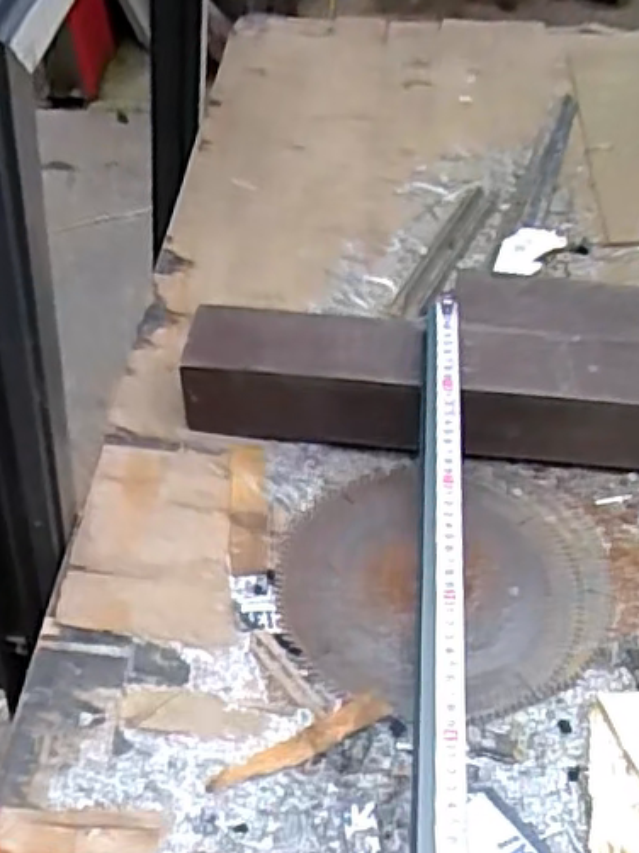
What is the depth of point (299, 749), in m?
0.693
